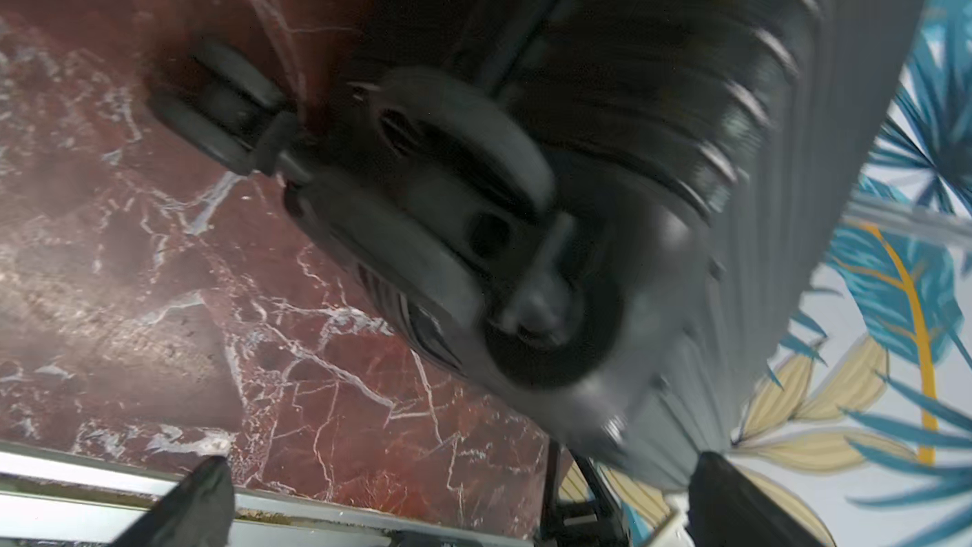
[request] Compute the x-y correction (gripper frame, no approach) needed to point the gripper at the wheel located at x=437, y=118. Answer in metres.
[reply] 0.006 metres left and 0.058 metres up.
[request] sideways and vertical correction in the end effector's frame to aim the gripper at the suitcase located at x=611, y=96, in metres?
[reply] 0.048 metres right and 0.051 metres up.
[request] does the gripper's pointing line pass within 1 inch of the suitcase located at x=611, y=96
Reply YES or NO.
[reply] NO
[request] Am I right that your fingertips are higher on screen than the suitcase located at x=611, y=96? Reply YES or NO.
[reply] NO.
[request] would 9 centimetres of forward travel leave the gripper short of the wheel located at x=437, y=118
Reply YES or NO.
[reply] NO
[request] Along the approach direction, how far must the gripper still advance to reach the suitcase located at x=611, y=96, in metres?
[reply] Roughly 0.087 metres.
